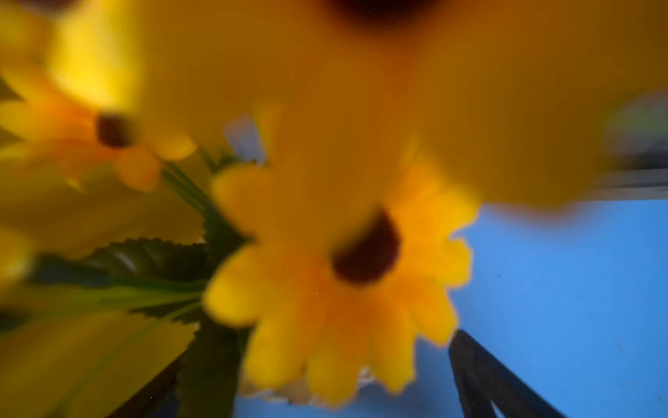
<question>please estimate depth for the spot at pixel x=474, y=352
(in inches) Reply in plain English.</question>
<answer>From the viewpoint of this photo, the spot at pixel x=474, y=352 is 3.1 inches away.</answer>
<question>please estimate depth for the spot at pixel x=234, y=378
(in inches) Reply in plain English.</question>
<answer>From the viewpoint of this photo, the spot at pixel x=234, y=378 is 2.8 inches away.</answer>
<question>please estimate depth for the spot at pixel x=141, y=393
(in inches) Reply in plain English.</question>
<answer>From the viewpoint of this photo, the spot at pixel x=141, y=393 is 2.5 inches away.</answer>
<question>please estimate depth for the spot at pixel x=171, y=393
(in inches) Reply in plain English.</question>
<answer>From the viewpoint of this photo, the spot at pixel x=171, y=393 is 2.6 inches away.</answer>
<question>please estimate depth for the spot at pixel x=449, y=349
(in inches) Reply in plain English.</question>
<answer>From the viewpoint of this photo, the spot at pixel x=449, y=349 is 3.7 inches away.</answer>
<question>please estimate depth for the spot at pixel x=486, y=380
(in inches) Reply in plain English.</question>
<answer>From the viewpoint of this photo, the spot at pixel x=486, y=380 is 2.8 inches away.</answer>
